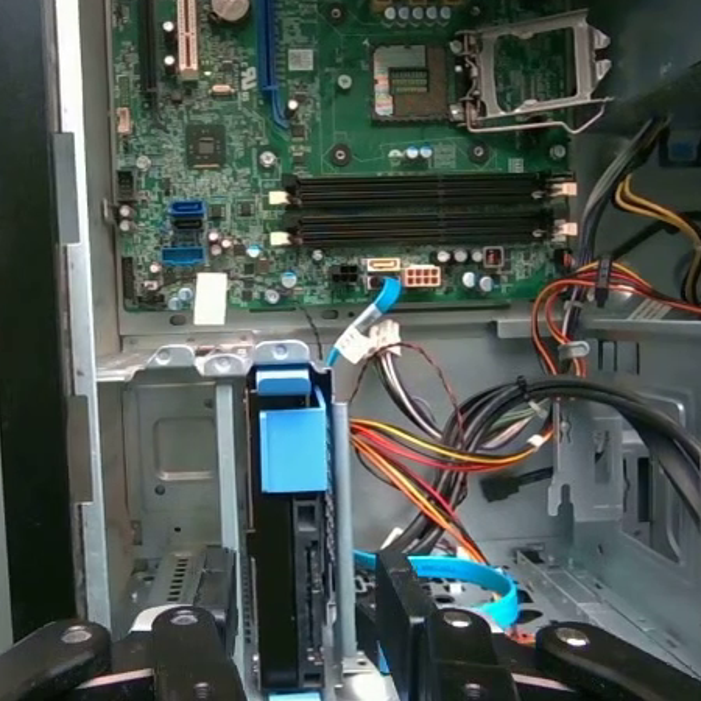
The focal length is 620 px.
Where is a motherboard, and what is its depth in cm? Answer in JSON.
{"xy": [318, 142], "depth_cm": 32.6}
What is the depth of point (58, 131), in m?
0.17
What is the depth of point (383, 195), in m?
0.32
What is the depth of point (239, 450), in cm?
19.9
